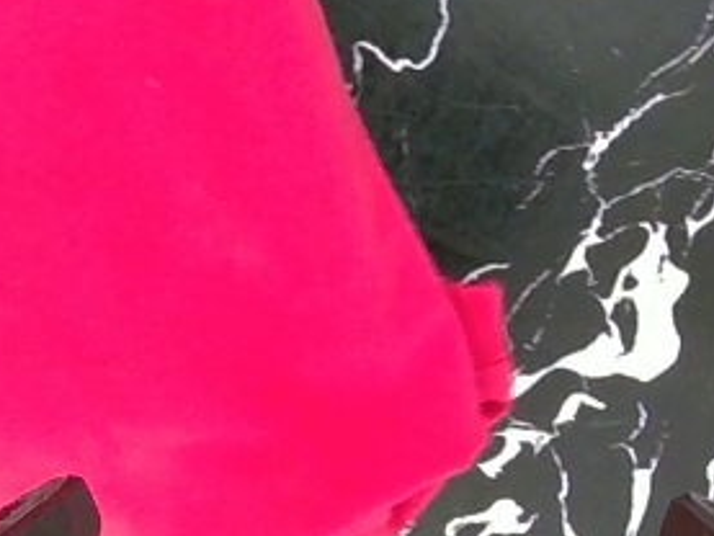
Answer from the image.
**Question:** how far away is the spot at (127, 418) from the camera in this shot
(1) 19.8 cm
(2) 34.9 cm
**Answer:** 1

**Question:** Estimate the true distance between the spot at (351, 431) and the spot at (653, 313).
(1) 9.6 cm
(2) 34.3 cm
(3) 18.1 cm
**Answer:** 1

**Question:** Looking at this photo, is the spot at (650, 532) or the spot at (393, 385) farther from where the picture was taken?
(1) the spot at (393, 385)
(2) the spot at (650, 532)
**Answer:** 2

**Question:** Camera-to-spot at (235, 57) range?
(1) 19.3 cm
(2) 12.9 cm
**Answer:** 1

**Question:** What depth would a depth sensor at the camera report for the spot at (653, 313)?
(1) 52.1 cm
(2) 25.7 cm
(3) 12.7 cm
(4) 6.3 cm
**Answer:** 2

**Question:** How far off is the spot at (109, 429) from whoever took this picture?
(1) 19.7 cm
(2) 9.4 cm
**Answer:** 1

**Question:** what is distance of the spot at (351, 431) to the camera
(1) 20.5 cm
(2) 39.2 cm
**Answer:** 1

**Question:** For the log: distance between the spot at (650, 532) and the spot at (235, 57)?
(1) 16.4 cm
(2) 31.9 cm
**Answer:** 1

